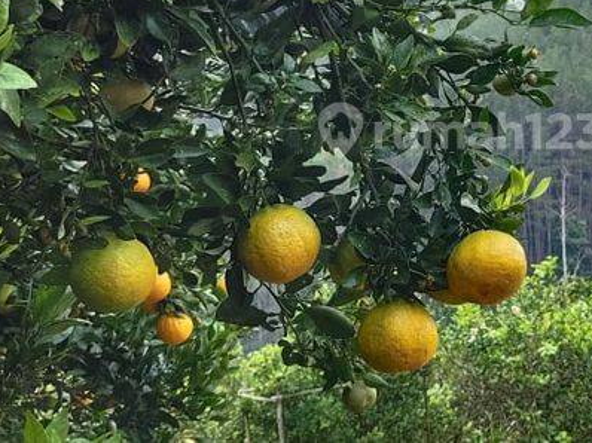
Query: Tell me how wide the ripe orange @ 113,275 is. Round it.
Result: ~7 cm.
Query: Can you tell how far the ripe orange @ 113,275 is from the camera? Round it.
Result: ~106 cm.
